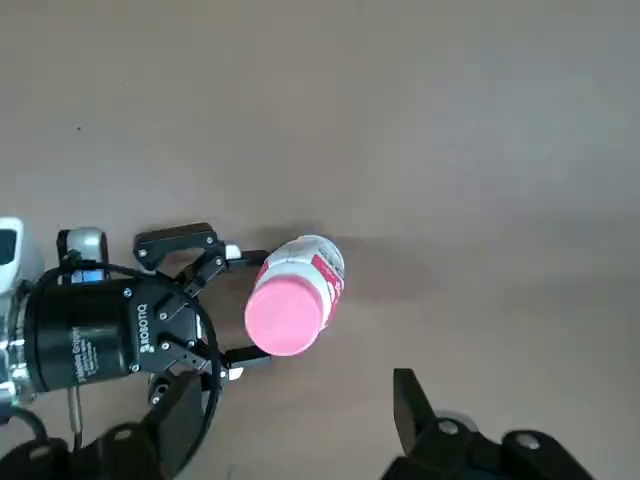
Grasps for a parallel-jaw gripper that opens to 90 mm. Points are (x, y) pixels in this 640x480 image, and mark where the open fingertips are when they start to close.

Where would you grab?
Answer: [[67, 419], [94, 409]]

